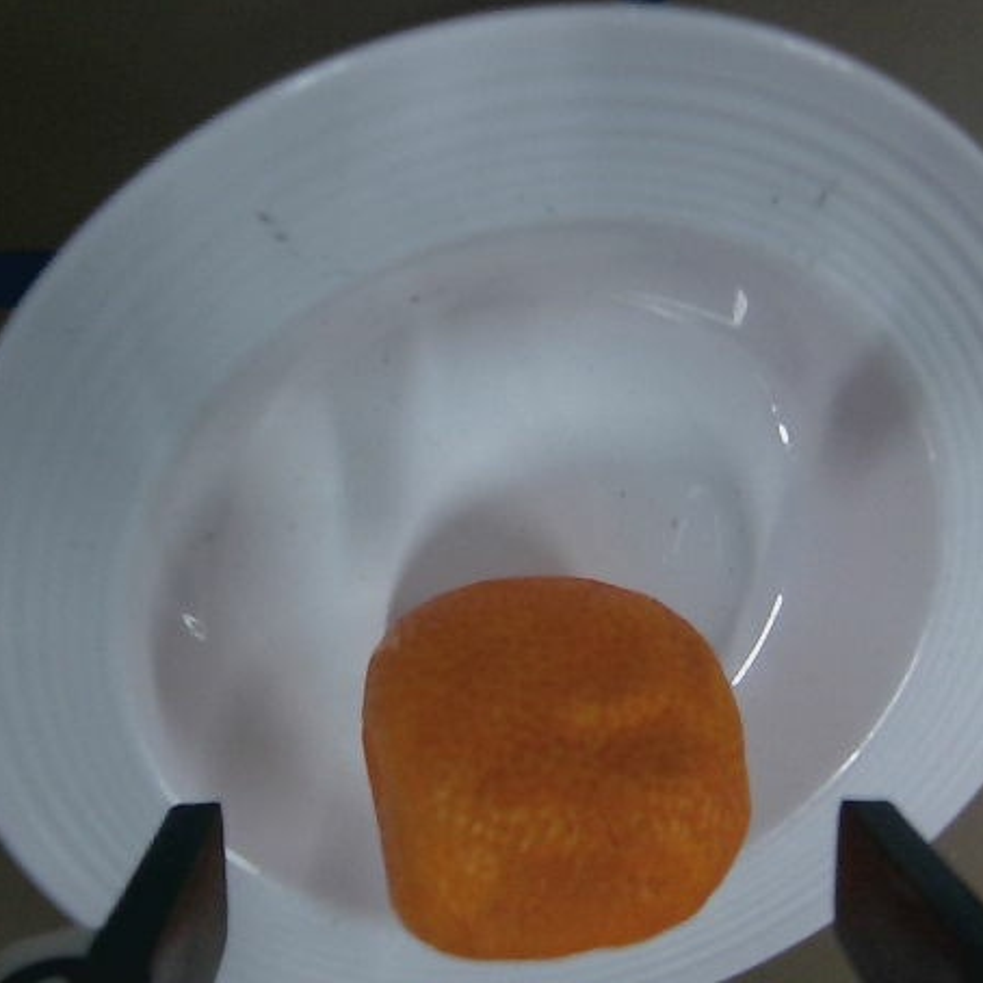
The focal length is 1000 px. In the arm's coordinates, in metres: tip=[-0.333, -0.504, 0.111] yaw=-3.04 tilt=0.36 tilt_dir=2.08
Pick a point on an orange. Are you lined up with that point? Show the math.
Orange: at (555, 735)
Going straight down, the gripper lands at: (479, 688)
Gap right in the picture ≈ 0.014 m
Gap up in the picture ≈ -0.008 m
Picture right, in the arm's axes = (cos(yaw), sin(yaw)) = (cos(-3.04), sin(-3.04)) = (-0.995, -0.101)
Picture up, in the arm's axes = (-sin(yaw), cos(yaw)) = (0.101, -0.995)
Move = gap right × picture right + gap up × picture up = 0.014 × (-0.995, -0.101) + (-0.008) × (0.101, -0.995) = (-0.015, 0.007) m
Goal = tip + move = (-0.333, -0.504) + (-0.015, 0.007) = (-0.348, -0.497) m
Length of the move = √((-0.015)² + 0.007²) = 0.017 m
Lined up (within 0.02 m)? 0.017 < 0.02, so yes
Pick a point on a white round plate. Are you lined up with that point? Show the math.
White round plate: at (641, 299)
Going straight down, the gripper lands at: (479, 688)
Gap right in the picture ≈ 0.040 m
Gap up in the picture ≈ 0.065 m
Picture right, in the arm's axes = (cos(yaw), sin(yaw)) = (cos(-3.04), sin(-3.04)) = (-0.995, -0.101)
Picture up, in the arm's axes = (-sin(yaw), cos(yaw)) = (0.101, -0.995)
Move = gap right × picture right + gap up × picture up = 0.040 × (-0.995, -0.101) + 0.065 × (0.101, -0.995) = (-0.033, -0.069) m
Goal = tip + move = (-0.333, -0.504) + (-0.033, -0.069) = (-0.366, -0.573) m
Length of the move = √((-0.033)² + (-0.069)²) = 0.076 m
Lined up (within 0.02 m)? 0.076 ≥ 0.02, so no
